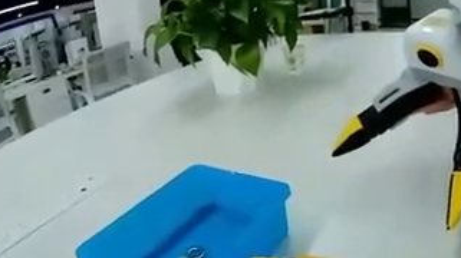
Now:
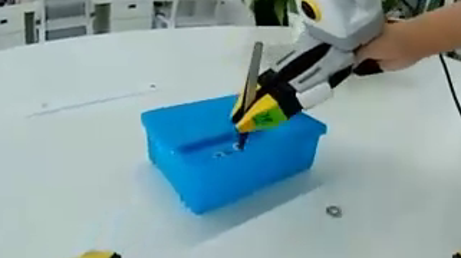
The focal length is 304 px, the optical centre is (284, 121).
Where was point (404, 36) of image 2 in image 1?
moved
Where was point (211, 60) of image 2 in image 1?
[136, 131]
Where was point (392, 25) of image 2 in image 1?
moved
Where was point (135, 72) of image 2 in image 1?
[62, 175]
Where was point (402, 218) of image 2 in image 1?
[414, 249]
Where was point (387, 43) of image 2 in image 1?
moved
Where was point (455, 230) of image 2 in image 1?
out of view
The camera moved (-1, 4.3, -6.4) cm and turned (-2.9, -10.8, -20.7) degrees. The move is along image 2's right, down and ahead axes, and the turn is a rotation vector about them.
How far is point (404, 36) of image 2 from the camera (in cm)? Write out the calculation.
Same point in image 1: it moved, so can't triangulate
Depth ≈ 29.0 cm
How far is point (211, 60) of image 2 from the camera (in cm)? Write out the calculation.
Same point in image 1: (136, 131)
Lens distortion: too large to triangulate
Depth ≈ 70.5 cm
